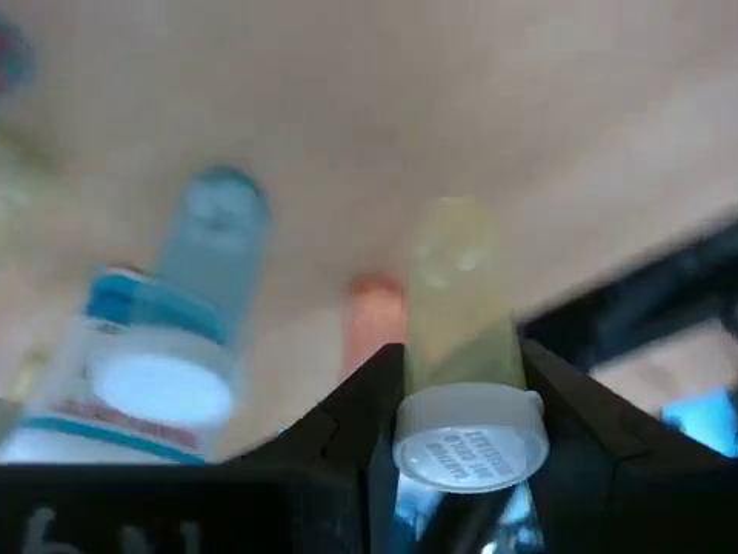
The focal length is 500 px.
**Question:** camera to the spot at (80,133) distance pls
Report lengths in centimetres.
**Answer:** 13 centimetres

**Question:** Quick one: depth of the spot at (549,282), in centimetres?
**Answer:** 17 centimetres

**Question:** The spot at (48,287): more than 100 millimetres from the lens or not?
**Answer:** yep

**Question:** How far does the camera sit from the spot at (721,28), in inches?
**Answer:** 4 inches

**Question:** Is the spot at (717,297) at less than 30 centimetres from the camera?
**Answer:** yep

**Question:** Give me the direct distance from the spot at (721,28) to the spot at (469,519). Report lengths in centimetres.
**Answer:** 17 centimetres

